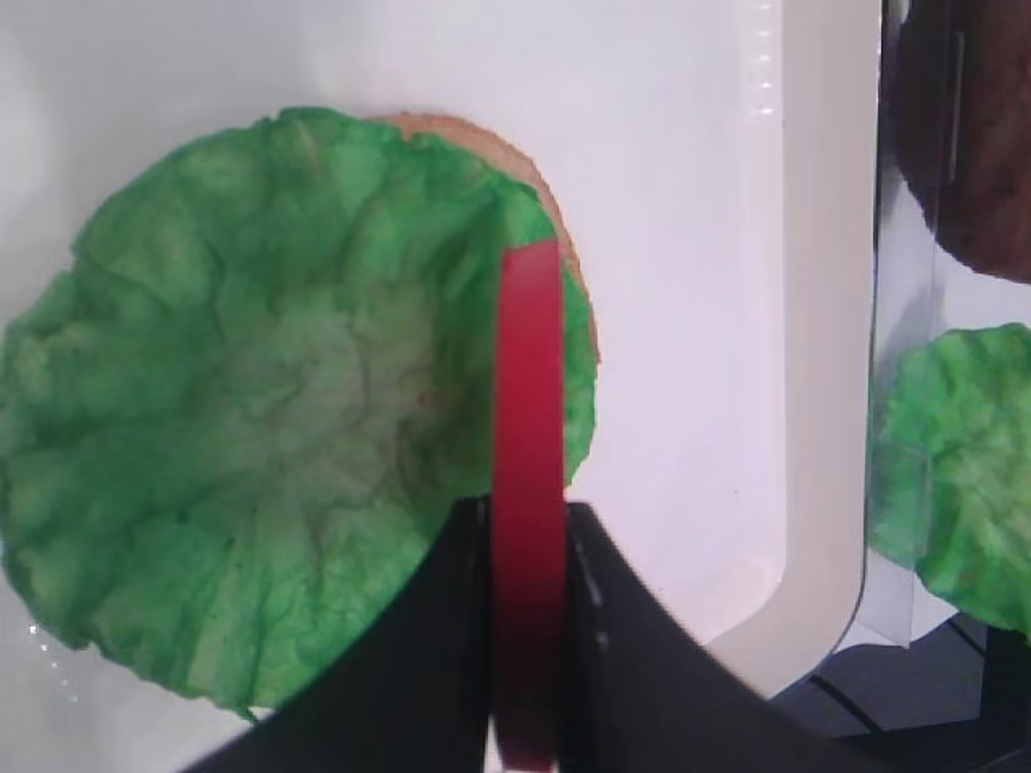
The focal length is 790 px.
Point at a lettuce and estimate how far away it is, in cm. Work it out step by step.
Pixel: (258, 437)
Endpoints: (177, 691), (322, 108)
Size in the image = sqrt((322 - 177)**2 + (691 - 108)**2) = 601 px
Physical size ~ 11.4 cm
Distance = focal length * physical size / size in the image = 790 * 11.4 / 601 = 15.0 cm
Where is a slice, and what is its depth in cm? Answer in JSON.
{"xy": [529, 403], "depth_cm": 9.4}
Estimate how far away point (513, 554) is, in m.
0.090
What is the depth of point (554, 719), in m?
0.092
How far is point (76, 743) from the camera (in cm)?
16.8
